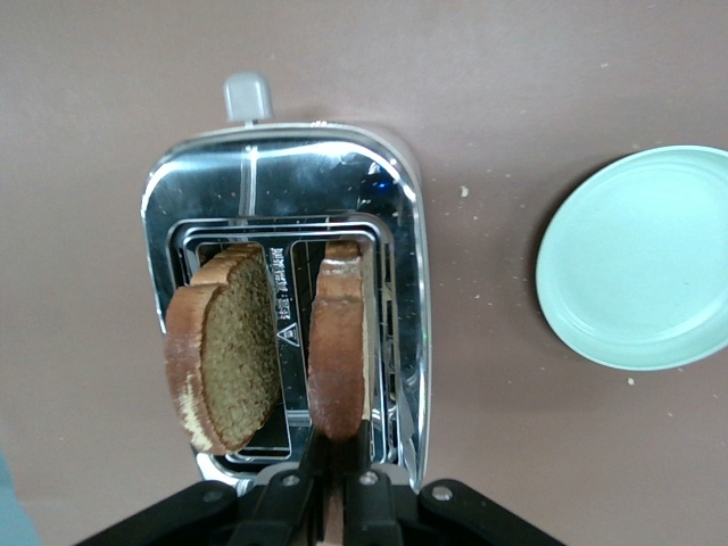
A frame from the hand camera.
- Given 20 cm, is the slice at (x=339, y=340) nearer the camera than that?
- yep
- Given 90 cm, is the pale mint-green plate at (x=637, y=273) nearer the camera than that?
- yep
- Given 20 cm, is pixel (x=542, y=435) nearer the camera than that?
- nope
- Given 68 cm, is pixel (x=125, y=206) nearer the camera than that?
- yep
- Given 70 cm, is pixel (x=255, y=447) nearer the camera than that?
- yep
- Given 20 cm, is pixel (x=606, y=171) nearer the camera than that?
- nope
